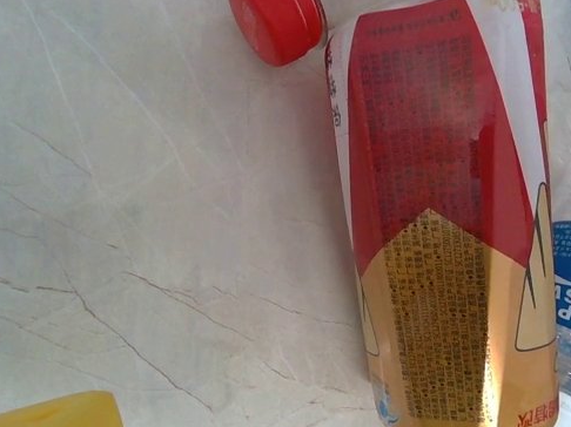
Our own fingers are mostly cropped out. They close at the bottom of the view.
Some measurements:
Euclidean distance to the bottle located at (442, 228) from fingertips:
62 millimetres
